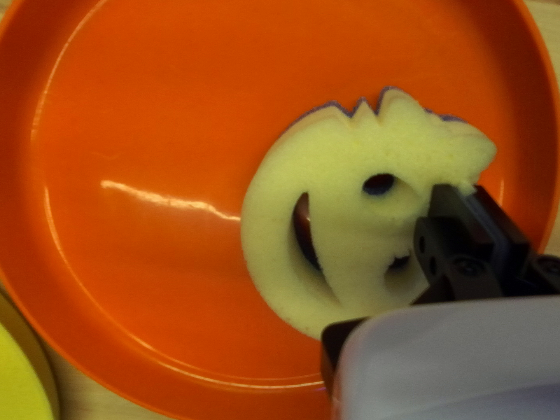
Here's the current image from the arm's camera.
### Which is further off, the surface at 130,169 or the smiley sponge seen at 354,233? Use a full sentence.
Measured from the camera, the farther of the surface at 130,169 and the smiley sponge seen at 354,233 is the surface at 130,169.

### what is distance of the surface at 377,212 to the camera
In metres, please. Use a full sentence.
Judging by eye, the surface at 377,212 is 0.158 m from the camera.

### What is the depth value of the surface at 44,23? In metres, please. Use a full sentence.
The estimated depth of the surface at 44,23 from the camera is 0.165 m.

### Quick one: the surface at 91,310 nearer the lens than the surface at 24,83?
no

